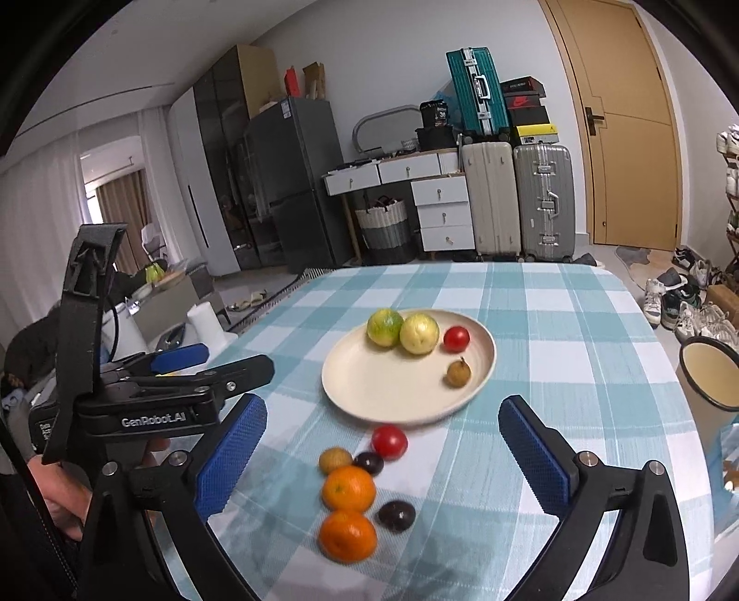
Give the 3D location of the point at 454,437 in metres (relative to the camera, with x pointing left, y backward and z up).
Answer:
(-0.069, -0.246, -0.112)

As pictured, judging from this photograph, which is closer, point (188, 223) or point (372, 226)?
point (372, 226)

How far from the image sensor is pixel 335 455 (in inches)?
8.83

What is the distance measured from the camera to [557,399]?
0.810 ft

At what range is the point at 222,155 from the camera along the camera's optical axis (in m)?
2.231

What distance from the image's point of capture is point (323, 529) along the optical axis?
157mm

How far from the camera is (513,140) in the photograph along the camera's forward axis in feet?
4.674

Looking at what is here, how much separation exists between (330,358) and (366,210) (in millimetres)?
1910

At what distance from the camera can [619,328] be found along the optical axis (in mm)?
301

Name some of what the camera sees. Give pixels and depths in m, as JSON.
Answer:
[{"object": "longan", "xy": [335, 459], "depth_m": 0.221}, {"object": "tomato", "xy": [389, 442], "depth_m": 0.232}, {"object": "plate", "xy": [370, 389], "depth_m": 0.327}]

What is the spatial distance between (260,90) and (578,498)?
9.325ft

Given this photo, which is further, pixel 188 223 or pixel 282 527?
pixel 188 223

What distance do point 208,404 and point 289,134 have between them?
2277mm

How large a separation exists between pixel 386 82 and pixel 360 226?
1.303 metres

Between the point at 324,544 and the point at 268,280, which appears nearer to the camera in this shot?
the point at 324,544

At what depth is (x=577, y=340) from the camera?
1.021 feet

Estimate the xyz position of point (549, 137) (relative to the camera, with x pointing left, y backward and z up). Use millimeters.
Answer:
(-1061, -1285, 1149)

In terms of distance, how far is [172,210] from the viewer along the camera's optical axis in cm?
257.0
